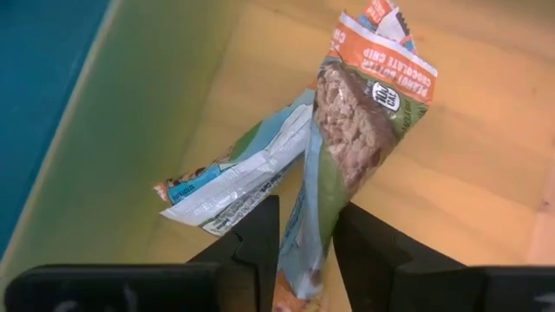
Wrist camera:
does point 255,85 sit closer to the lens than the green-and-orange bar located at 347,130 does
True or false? false
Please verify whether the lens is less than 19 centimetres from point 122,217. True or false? true
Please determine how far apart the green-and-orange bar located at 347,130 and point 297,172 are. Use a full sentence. The distance from the green-and-orange bar located at 347,130 to point 297,172 is 0.054 metres.
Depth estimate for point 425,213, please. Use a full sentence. From the viewpoint of this photo, point 425,213 is 0.127 metres away.
